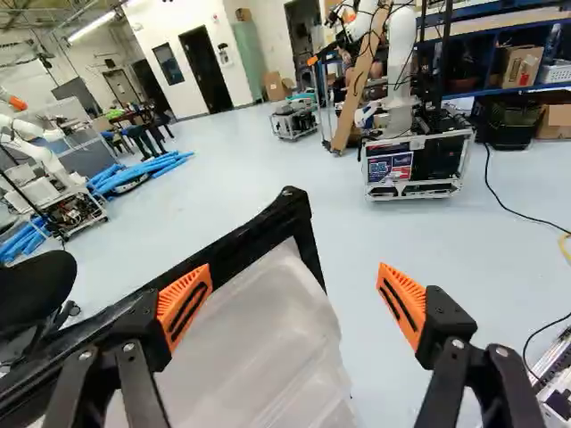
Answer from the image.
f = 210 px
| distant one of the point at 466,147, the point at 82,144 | point at 82,144 |
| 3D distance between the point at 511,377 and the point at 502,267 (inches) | 46.6 |
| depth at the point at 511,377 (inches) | 3.5 |
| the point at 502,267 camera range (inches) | 36.4 |
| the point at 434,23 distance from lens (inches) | 60.6 |
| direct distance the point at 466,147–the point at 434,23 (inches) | 45.5 |
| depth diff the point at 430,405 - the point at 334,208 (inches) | -58.5 |
